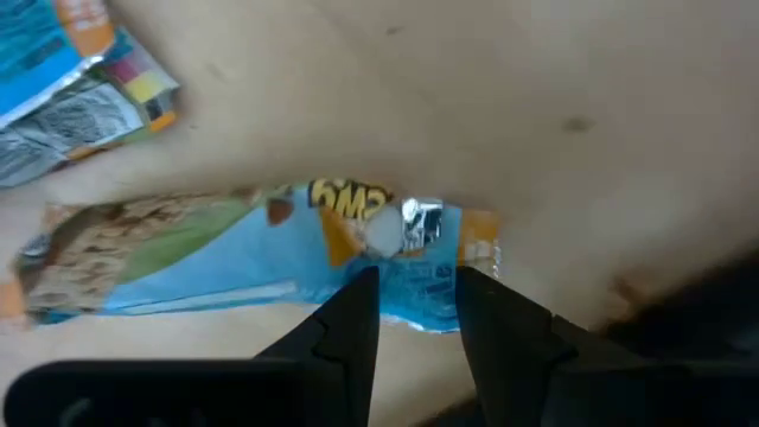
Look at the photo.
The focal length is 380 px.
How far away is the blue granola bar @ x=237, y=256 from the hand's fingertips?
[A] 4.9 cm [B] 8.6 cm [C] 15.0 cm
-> A
